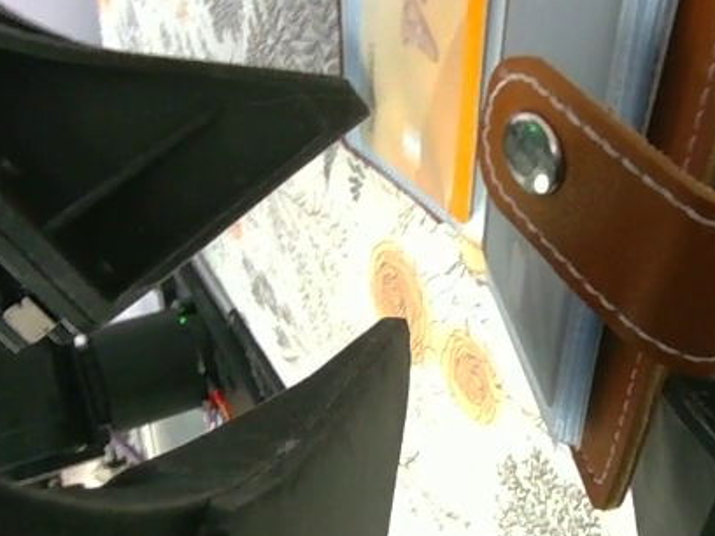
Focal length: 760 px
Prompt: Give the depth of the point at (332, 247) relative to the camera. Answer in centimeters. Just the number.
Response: 28.3

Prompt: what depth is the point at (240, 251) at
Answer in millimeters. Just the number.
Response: 397

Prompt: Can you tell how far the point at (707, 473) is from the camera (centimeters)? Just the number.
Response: 7.4

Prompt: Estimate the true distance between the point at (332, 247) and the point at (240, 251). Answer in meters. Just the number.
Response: 0.123

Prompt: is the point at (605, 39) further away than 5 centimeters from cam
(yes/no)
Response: Yes

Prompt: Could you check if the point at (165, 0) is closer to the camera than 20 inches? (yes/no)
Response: Yes

